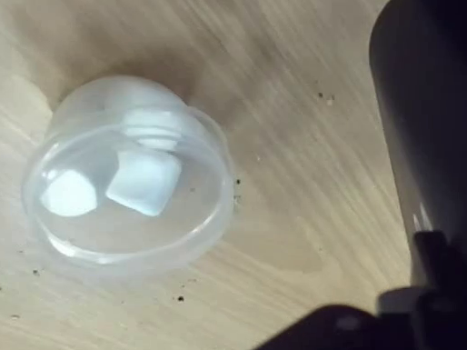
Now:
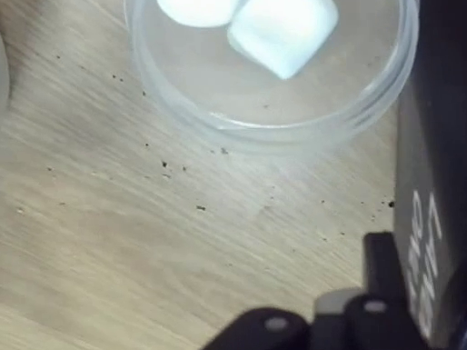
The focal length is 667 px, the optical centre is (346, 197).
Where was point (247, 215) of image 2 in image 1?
[57, 318]
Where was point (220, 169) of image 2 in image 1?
[32, 286]
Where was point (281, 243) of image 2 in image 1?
[87, 335]
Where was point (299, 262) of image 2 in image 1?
[104, 348]
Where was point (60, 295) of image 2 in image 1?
out of view
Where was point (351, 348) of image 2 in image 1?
on the gripper
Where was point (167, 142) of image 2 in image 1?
out of view
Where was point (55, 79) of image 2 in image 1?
out of view
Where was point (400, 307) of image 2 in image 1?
on the gripper
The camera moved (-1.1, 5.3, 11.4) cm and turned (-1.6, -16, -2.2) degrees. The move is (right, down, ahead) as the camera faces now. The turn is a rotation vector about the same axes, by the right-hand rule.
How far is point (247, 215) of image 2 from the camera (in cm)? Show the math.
In image 1: (57, 318)
Lens distortion: small
Without the rotation = (57, 318) rotated by (1.6, 16, 2.2) degrees = (256, 284)
Parallax in y = 284 - 215 = 69 px
Pixels from centre = 284 - 197 = 87 px
Depth = (focal length * move down - pixels from centre * move ahead) / parallax = (667 * 5.3 - 87 * 11.4) / 69 = (3535.1 - 991.8) / 69 = 2543.3 / 69 = 36.9 cm
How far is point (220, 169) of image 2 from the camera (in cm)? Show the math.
In image 1: (32, 286)
Lens distortion: small
Without the rotation = (32, 286) rotated by (1.6, 16, 2.2) degrees = (236, 253)
Parallax in y = 253 - 169 = 84 px
Pixels from centre = 253 - 197 = 56 px
Depth = (focal length * move down - pixels from centre * move ahead) / parallax = (667 * 5.3 - 56 * 11.4) / 84 = (3535.1 - 638.4) / 84 = 2896.7 / 84 = 34.5 cm
